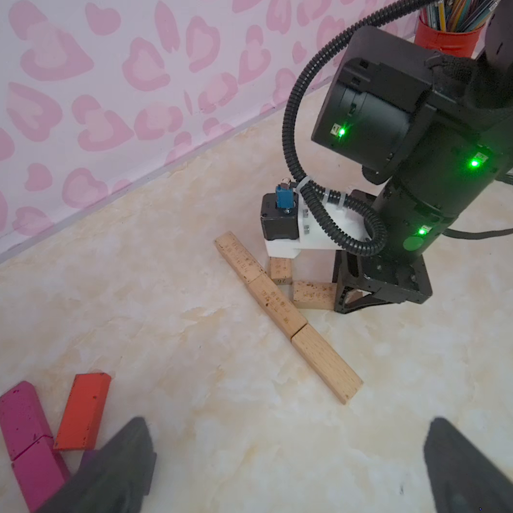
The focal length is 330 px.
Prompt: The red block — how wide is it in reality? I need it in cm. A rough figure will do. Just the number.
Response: 3

